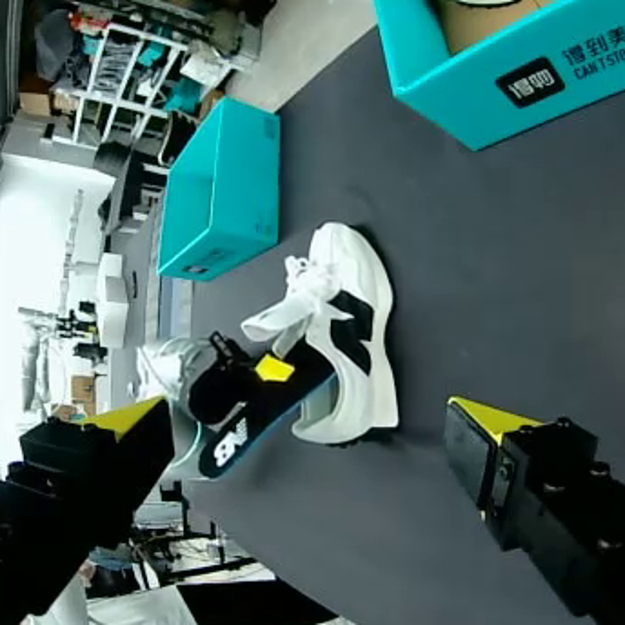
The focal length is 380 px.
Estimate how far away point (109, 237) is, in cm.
397.1
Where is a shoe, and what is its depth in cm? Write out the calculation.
Location: (340, 298)
Endpoints: (293, 258), (376, 426)
Span in the image = sqrt((376 - 293)^2 + (426 - 258)^2) = 187 px
Actual span ≈ 23.9 cm
Depth = focal length * actual span / span in the image = 380 * 23.9 / 187 = 48.6 cm
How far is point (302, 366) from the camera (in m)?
0.428
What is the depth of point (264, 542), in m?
0.615
